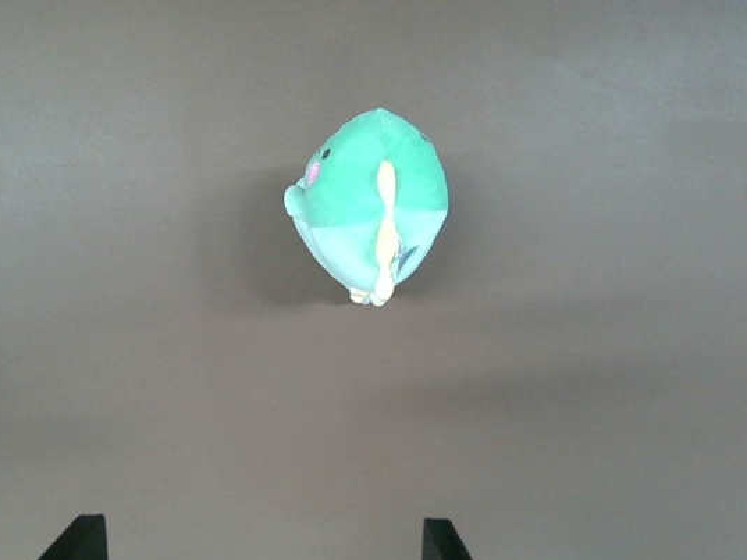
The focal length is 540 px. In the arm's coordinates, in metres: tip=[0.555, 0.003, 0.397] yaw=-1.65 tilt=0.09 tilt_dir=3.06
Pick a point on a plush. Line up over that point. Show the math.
Plush: pixel (367, 204)
Where the gripper would land: (290, 314)
Offset right in the picture ≈ 0.056 m
Offset up in the picture ≈ 0.104 m
Picture right, in the arm's axes = (cos(yaw), sin(yaw)) = (cos(-1.65), sin(-1.65)) = (-0.079, -0.997)
Picture up, in the arm's axes = (-sin(yaw), cos(yaw)) = (0.997, -0.079)
Move = offset right × picture right + offset up × picture up = 0.056 × (-0.079, -0.997) + 0.104 × (0.997, -0.079) = (0.099, -0.064) m
Goal = tip + move = (0.555, 0.003) + (0.099, -0.064) = (0.654, -0.061) m
Length of the move = √(0.099² + (-0.064)²) = 0.118 m
Lined up before the move (within 0.02 m)? 0.118 ≥ 0.02, so no
